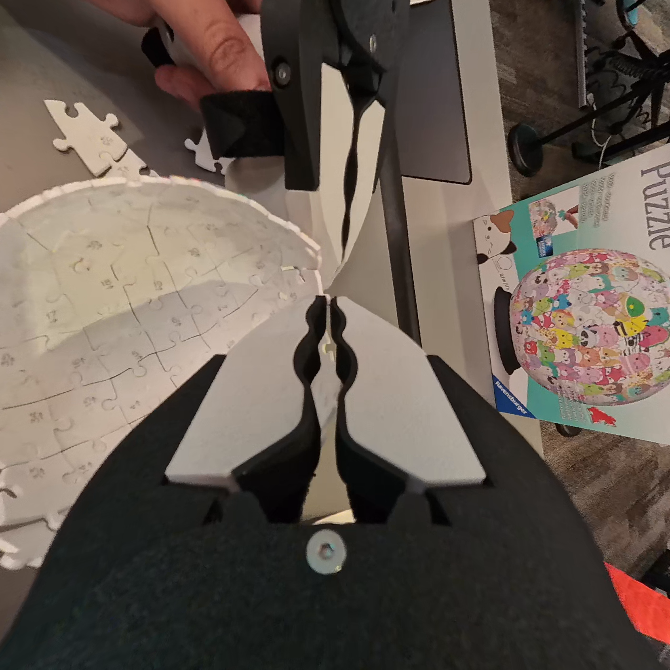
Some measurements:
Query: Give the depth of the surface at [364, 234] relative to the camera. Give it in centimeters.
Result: 25.5 cm
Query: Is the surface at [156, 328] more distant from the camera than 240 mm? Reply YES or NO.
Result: NO
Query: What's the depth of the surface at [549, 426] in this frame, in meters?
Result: 1.571 m
